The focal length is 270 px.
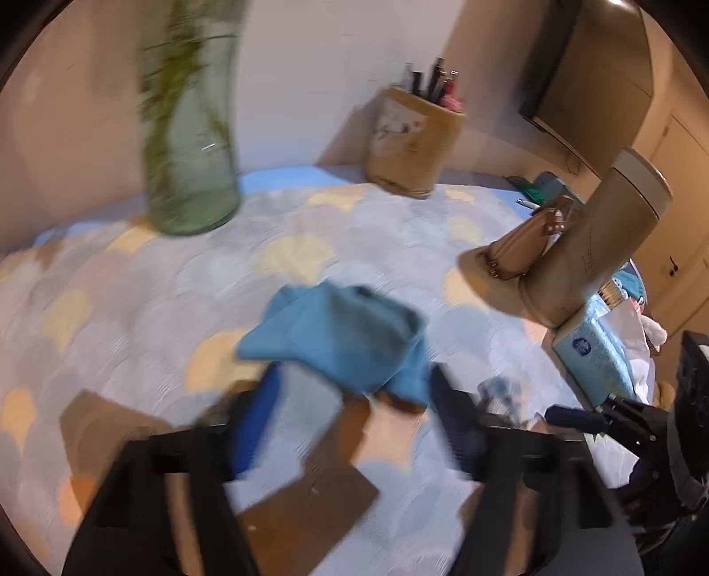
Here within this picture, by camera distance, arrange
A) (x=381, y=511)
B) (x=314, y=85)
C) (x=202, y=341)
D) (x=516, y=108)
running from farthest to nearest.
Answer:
(x=516, y=108)
(x=314, y=85)
(x=202, y=341)
(x=381, y=511)

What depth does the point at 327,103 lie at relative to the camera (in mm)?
248

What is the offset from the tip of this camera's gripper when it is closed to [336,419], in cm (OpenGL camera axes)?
(-0.8, -3.3, -0.8)

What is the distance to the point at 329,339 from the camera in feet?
0.486

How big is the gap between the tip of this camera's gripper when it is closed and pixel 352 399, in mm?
30

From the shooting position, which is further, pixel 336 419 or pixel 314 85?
pixel 314 85

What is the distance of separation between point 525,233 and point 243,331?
0.813 feet

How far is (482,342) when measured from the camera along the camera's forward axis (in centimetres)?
19.5

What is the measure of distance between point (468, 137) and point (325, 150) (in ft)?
0.855

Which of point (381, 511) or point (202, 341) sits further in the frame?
point (202, 341)

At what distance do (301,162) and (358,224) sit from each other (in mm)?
131

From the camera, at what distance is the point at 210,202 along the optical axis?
198 mm

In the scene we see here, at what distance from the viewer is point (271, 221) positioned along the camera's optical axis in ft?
0.716

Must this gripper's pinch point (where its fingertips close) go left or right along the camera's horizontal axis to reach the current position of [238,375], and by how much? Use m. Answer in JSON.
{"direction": "left", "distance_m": 0.063}

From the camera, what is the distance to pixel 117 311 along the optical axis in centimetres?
13.4

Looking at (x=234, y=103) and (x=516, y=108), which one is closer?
(x=234, y=103)

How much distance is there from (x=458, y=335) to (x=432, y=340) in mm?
25

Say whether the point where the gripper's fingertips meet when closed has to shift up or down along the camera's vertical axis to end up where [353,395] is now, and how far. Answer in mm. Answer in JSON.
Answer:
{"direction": "down", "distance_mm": 23}

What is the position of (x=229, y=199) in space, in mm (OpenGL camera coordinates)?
(-107, 83, -211)

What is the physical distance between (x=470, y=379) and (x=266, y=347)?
13.8 cm

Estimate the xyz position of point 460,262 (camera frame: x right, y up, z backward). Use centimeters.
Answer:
(10.5, 3.1, -24.5)

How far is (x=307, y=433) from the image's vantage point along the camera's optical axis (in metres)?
0.130

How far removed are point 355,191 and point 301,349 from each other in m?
0.196

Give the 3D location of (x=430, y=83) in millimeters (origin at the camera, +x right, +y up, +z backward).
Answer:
(81, 216, -209)

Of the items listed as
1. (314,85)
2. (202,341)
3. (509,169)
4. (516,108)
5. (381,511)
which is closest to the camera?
(381,511)

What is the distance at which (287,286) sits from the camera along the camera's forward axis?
0.591ft

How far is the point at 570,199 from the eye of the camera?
19.2 centimetres
